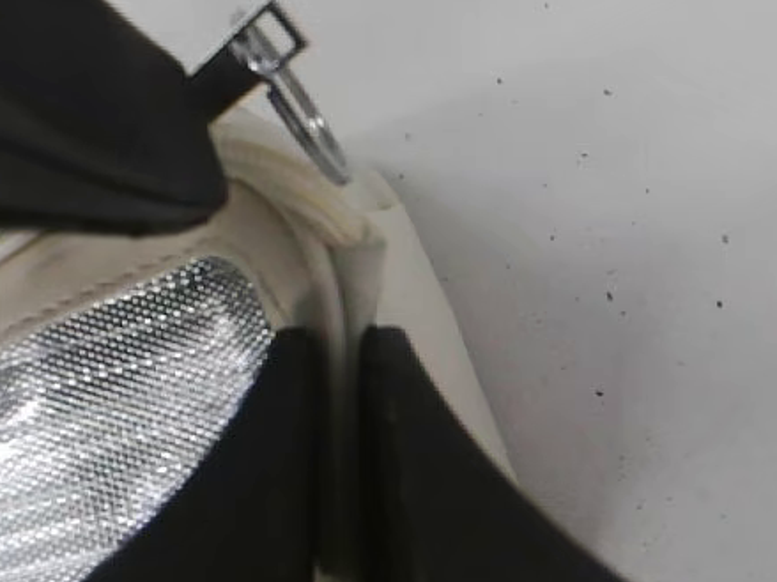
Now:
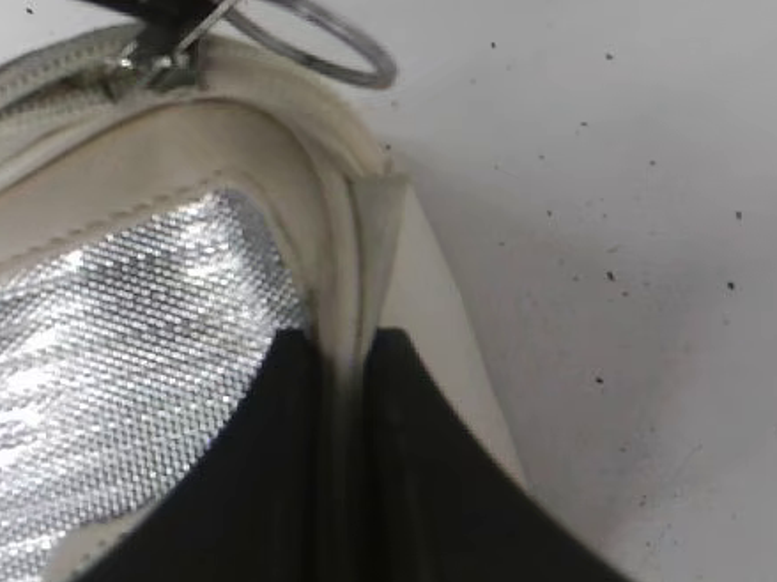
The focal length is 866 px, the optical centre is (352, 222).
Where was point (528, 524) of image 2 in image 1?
on the gripper
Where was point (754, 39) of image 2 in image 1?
[710, 100]
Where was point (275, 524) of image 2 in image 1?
on the gripper
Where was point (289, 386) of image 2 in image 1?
on the gripper
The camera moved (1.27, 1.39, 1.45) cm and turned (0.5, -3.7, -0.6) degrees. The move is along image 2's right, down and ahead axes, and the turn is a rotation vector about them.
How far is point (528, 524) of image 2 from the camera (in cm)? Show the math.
Match in image 1: it moves with the camera, so can't triangulate
Depth ≈ 7.4 cm
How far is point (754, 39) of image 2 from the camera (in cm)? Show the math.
Match in image 1: (710, 100)
Lens distortion: small
Corrected for the turn = (710, 100) rotated by (-0.5, 3.7, 0.6) degrees = (778, 108)
Disparity in y = 108 − 39 = 69 px
Pixels from centre = 108 − 222 = -114 px
Depth = (focal length × move down − pixels from centre × move ahead) / disparity = (866 × 1.39 − (-114) × 1.45) / 69 = (1203.74 − (-165.3)) / 69 = 1369.04 / 69 = 19.8 cm
